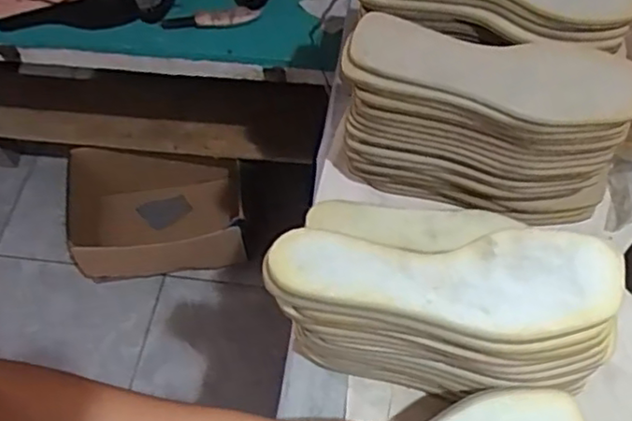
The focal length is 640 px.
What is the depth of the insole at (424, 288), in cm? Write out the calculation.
Edges: (265, 281), (624, 281)
True size ≈ 24.5 cm
Apparent size = 624 − 265 = 359 px
Distance from the camera = focal length × true size ÷ apparent size = 640 × 24.5 ÷ 359 = 43.7 cm
